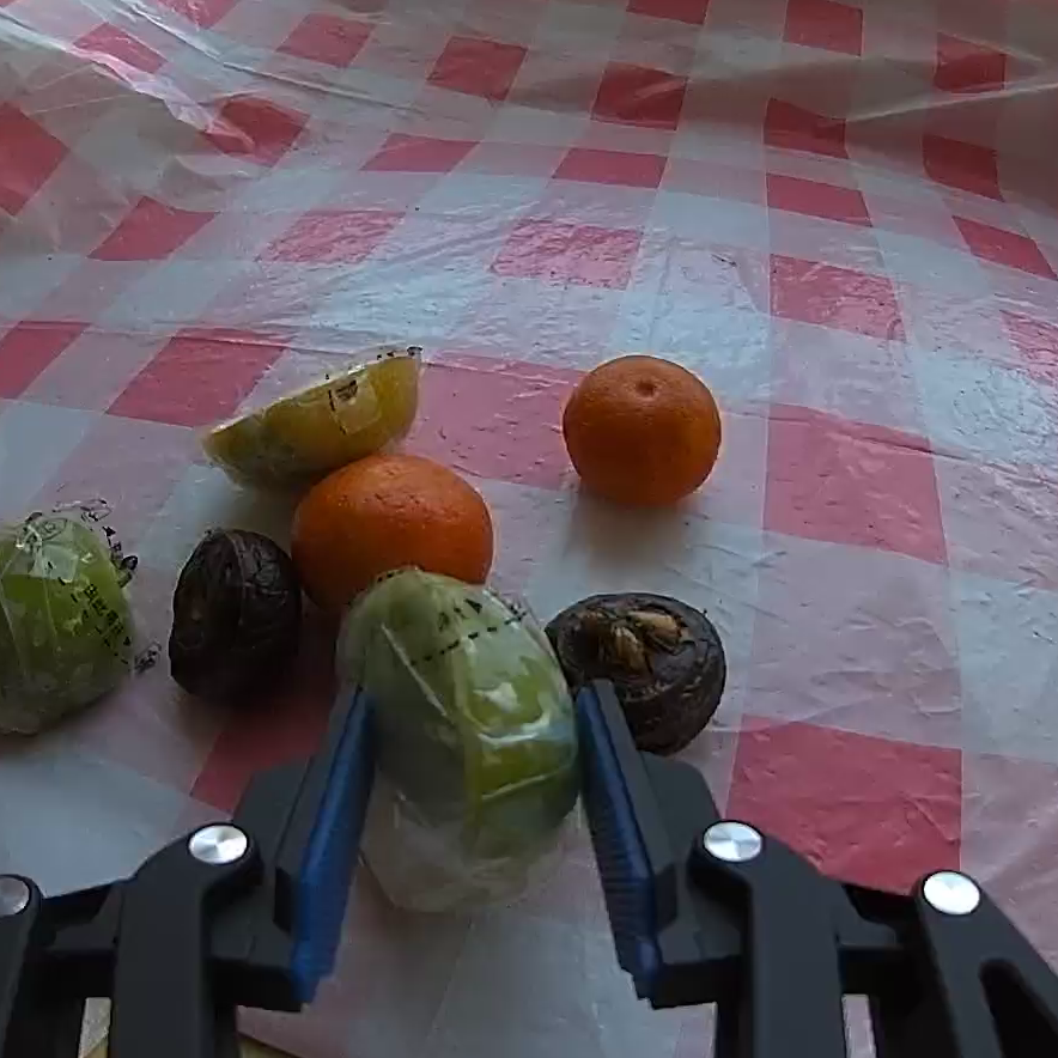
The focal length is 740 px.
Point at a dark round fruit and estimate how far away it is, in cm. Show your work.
Pixel: (658, 652)
Edge pixels: (580, 602), (711, 716)
Size in pixels = √((711 - 580)² + (716 - 602)²) = 174 px
Physical size ≈ 3.6 cm
Depth = focal length × physical size / size in pixels = 740 × 3.6 / 174 = 15.3 cm
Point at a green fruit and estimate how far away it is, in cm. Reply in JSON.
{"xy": [34, 620], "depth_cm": 15.1}
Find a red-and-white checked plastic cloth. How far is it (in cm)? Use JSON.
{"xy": [1057, 543], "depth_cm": 17.6}
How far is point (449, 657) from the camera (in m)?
0.107
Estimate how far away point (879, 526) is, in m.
0.186
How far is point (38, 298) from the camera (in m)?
0.321
